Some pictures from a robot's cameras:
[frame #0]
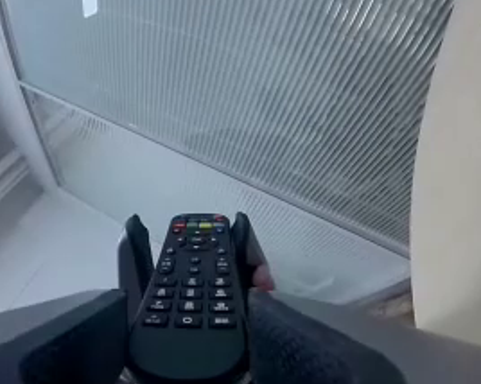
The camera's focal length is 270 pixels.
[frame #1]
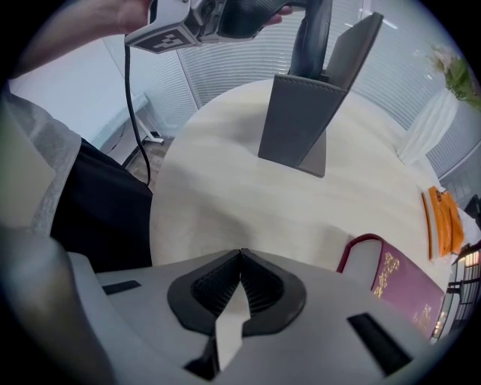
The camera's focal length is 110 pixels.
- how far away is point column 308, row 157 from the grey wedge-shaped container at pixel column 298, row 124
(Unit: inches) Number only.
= 2.7
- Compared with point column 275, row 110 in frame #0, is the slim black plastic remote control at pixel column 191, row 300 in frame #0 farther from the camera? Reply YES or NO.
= NO
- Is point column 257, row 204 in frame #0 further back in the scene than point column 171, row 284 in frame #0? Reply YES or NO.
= YES
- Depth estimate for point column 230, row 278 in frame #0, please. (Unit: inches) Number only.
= 4.6
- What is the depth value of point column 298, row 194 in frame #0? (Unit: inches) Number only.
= 46.1
